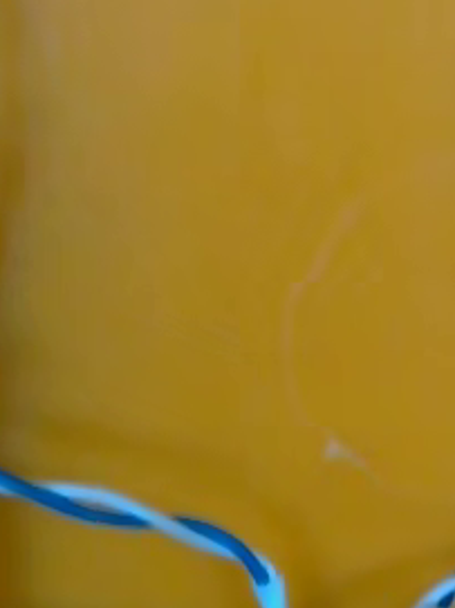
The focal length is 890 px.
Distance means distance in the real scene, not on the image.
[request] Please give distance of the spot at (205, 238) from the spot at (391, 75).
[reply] approx. 20 mm
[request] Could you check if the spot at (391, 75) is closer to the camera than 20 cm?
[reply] yep
